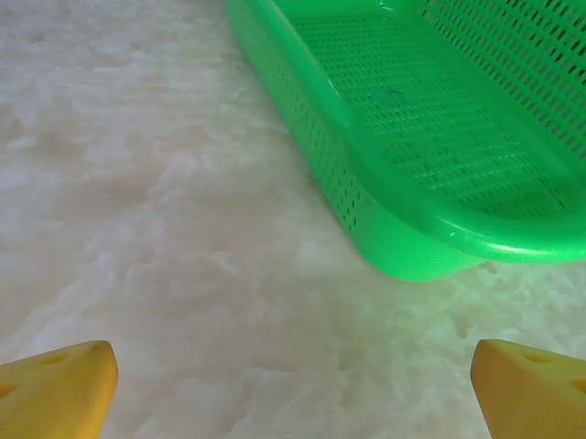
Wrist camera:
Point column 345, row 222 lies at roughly 20.3 cm from the camera.
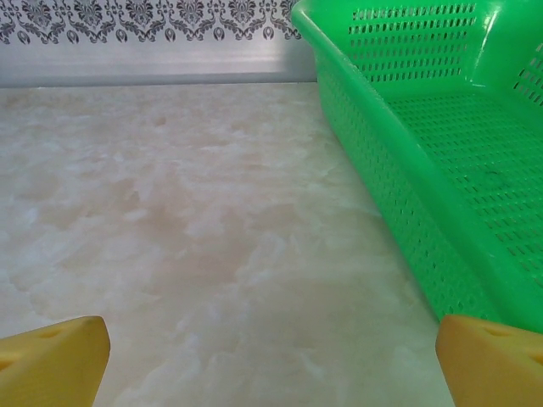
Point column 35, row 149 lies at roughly 30.7 cm from the camera.
